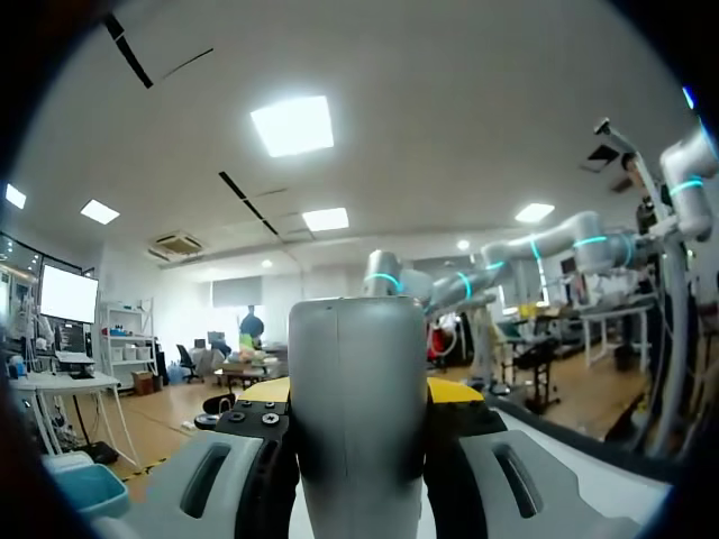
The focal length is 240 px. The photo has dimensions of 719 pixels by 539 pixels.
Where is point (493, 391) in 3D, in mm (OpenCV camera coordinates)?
(1165, 1030, 1752)

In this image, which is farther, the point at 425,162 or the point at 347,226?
the point at 347,226

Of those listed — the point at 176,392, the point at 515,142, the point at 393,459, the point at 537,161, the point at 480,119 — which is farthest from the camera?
the point at 176,392

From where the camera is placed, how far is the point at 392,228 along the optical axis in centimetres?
396.4

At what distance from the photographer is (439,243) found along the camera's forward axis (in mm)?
4598

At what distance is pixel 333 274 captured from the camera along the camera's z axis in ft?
15.963

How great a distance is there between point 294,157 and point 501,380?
3.186 meters

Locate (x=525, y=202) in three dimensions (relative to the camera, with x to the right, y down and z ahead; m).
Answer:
(2.677, -1.256, 3.185)

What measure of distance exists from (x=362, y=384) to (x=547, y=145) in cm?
307.7

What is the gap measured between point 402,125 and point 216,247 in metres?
3.679

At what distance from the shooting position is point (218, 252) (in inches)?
153.75

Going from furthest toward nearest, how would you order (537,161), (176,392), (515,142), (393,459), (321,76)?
(176,392), (537,161), (515,142), (321,76), (393,459)

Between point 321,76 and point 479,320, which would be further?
point 479,320

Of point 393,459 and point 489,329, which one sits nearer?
point 393,459

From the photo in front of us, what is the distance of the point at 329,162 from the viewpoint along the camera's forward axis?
7.073ft

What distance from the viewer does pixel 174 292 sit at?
3.907 meters

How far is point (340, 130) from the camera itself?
175.1 centimetres

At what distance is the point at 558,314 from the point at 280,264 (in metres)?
5.319

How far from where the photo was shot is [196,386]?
3325 millimetres

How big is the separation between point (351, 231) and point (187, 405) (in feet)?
12.548

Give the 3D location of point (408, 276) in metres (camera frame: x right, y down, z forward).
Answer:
(0.125, -0.003, 0.682)

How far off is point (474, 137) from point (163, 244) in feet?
15.467

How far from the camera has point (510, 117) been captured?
59.15 inches
